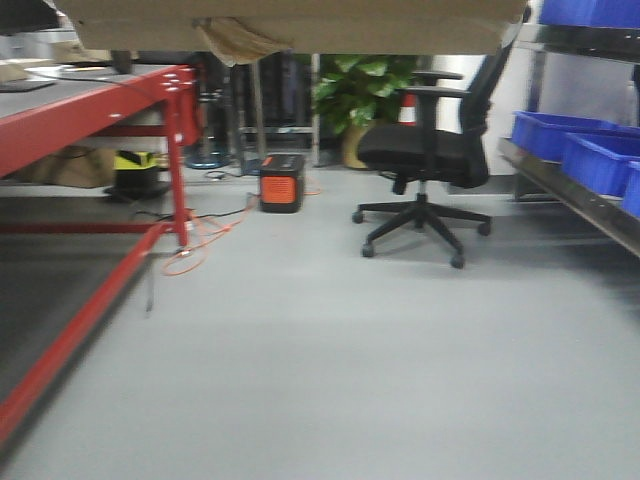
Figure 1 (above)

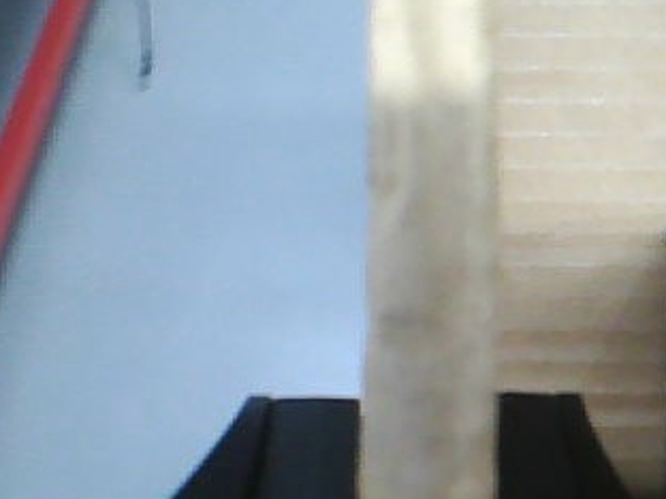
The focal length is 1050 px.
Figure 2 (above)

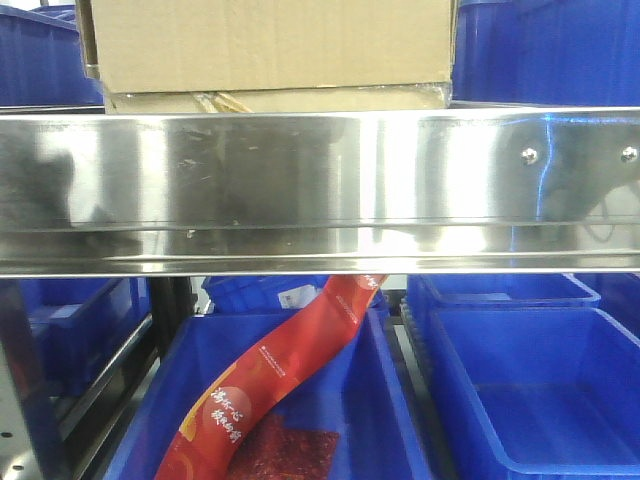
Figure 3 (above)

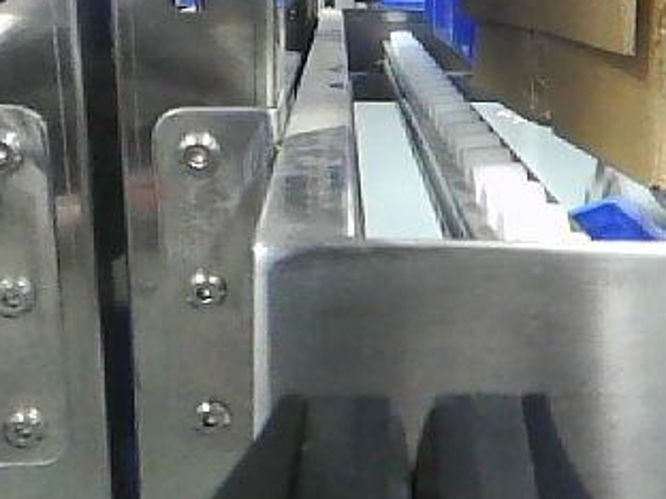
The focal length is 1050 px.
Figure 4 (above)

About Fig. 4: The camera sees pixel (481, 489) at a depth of 0.09m.
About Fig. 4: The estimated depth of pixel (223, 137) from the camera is 0.34m.
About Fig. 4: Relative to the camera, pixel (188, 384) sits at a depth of 0.38m.
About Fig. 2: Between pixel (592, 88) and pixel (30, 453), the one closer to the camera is pixel (592, 88).
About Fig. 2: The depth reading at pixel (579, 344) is 0.27m.
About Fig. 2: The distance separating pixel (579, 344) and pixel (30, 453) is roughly 0.90m.
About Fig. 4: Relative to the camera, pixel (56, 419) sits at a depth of 0.35m.
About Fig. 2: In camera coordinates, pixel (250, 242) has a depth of 1.09m.
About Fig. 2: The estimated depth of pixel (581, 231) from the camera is 0.26m.
